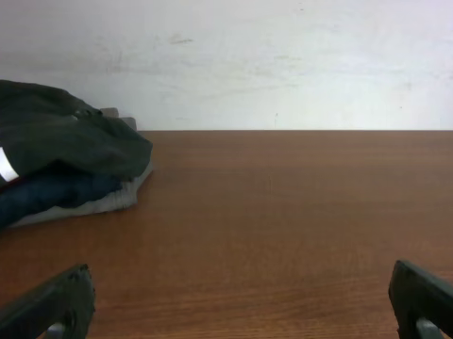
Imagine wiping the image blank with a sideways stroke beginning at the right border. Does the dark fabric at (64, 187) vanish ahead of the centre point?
no
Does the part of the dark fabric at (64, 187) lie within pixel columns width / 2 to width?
no
